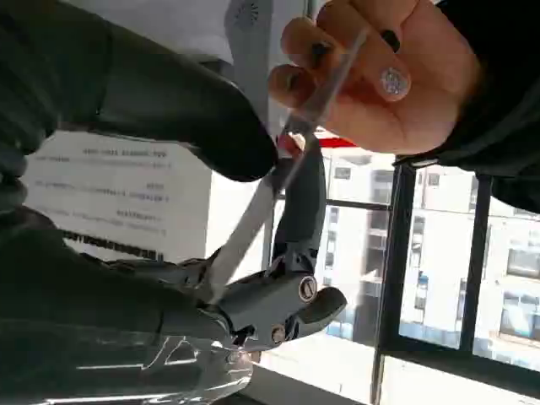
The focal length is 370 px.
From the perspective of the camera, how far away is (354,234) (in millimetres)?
3643

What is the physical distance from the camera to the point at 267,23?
119.9 cm

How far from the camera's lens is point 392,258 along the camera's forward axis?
3306 millimetres

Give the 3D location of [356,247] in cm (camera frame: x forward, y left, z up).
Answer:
(362.9, -86.6, -45.2)

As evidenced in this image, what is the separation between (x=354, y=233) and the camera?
11.957ft

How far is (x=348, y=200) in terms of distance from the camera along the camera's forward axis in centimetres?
368.5

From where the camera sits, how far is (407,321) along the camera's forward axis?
10.744 ft

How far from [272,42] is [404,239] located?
2.593m

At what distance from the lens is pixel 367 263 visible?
11.658 feet

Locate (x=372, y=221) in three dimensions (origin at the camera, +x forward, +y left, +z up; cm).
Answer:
(354.7, -100.4, -18.6)

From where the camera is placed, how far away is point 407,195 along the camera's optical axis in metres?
3.333
